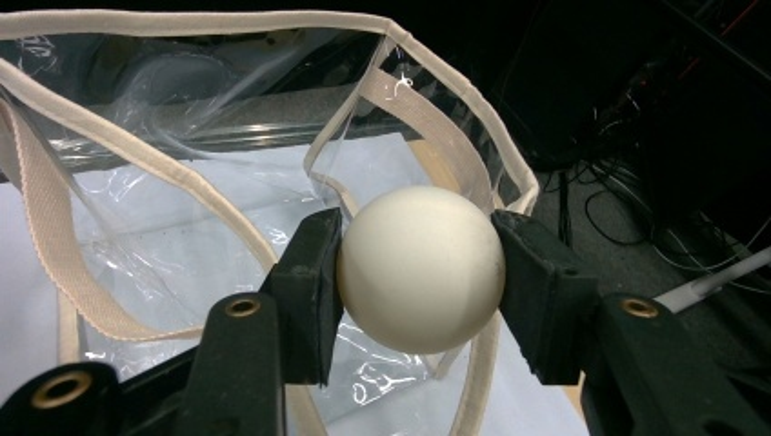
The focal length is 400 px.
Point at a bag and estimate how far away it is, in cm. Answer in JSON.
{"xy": [199, 126], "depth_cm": 26.7}
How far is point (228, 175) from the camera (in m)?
0.391
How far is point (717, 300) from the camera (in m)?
1.372
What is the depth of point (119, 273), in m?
0.308
